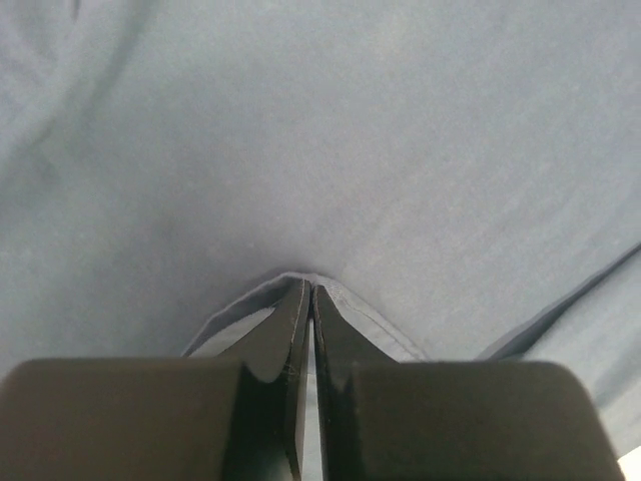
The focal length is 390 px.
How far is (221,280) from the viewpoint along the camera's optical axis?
164mm

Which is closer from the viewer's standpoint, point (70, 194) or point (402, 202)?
point (70, 194)

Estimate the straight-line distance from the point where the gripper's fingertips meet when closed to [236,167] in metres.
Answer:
0.055

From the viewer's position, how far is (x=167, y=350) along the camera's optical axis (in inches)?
6.70

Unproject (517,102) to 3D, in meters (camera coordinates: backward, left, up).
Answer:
(-0.160, -0.084, 0.058)

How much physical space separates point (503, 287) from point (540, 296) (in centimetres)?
2.3

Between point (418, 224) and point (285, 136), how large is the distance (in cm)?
6.8

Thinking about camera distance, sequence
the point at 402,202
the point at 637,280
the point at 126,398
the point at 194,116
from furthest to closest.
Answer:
the point at 637,280 > the point at 402,202 > the point at 194,116 > the point at 126,398

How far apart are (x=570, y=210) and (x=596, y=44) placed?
2.74 inches

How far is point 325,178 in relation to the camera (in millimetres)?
158

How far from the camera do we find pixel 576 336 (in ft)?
0.676

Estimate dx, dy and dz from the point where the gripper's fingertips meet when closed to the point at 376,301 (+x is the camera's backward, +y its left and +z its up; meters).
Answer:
(-0.030, -0.030, -0.008)

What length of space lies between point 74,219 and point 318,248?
0.095m

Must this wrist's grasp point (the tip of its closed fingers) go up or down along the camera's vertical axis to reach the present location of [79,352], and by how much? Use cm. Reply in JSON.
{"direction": "down", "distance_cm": 2.8}

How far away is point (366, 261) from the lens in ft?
0.565

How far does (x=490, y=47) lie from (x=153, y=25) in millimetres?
125

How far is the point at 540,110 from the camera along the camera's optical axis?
6.42 inches

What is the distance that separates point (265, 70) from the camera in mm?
141

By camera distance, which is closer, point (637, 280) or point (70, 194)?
point (70, 194)

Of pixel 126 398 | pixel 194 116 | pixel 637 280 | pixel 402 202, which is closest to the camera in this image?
pixel 126 398

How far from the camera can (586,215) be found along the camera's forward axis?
18.3 cm

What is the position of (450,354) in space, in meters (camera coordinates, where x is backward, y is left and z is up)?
(-0.196, -0.069, -0.055)

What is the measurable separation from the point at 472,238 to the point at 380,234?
44mm

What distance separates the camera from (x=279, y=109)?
14.7 centimetres

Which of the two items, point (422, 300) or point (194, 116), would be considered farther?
point (422, 300)

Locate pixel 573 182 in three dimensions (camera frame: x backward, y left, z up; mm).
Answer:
(-176, -118, 28)

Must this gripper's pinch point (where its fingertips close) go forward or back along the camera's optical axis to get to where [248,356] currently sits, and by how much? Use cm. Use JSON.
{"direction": "back", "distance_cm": 6.9}
